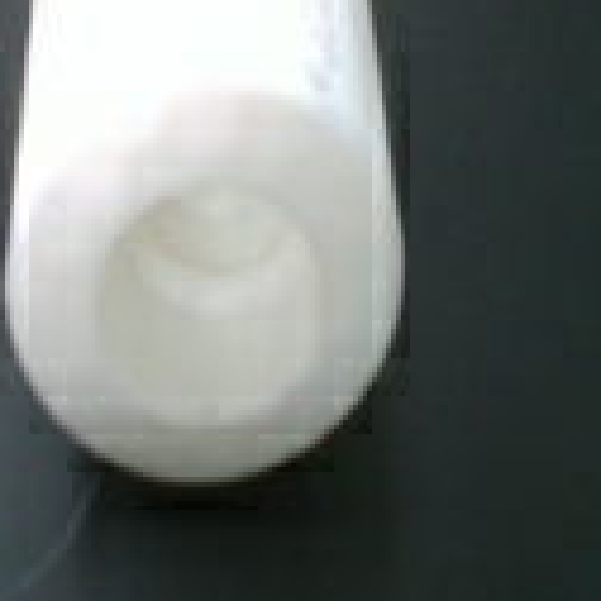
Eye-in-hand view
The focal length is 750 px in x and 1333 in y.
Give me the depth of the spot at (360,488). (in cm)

Looks like 11.2 cm.

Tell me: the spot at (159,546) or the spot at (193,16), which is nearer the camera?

The spot at (193,16) is the nearer one.

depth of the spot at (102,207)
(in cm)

I'd estimate 7.1 cm.

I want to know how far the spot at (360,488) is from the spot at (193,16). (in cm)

approx 5.6 cm

